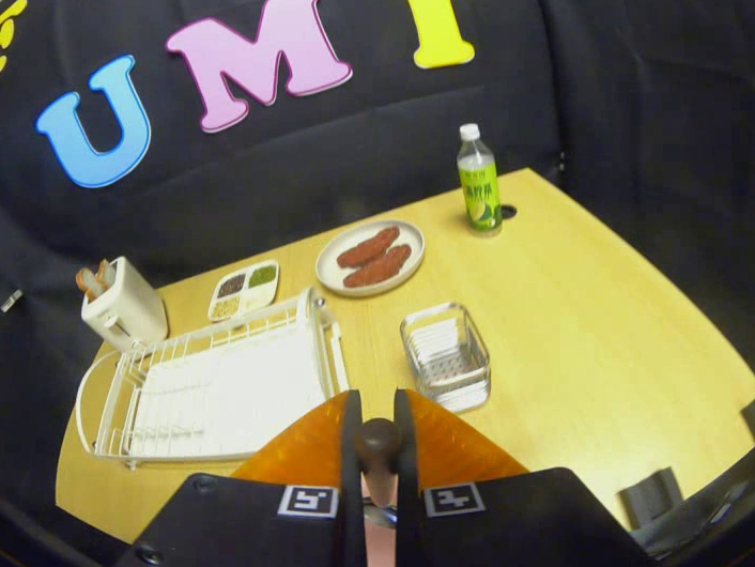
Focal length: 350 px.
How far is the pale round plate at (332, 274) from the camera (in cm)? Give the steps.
Physical size ~ 19.7 cm
Opposite edges: (316, 276), (424, 240)
Size in the image = sqrt((424 - 316)**2 + (276 - 240)**2) = 114 px
Distance = focal length * physical size / size in the image = 350 * 19.7 / 114 = 60.5 cm
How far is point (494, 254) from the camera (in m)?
0.54
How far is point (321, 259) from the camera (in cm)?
61.8
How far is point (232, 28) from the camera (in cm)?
53.6
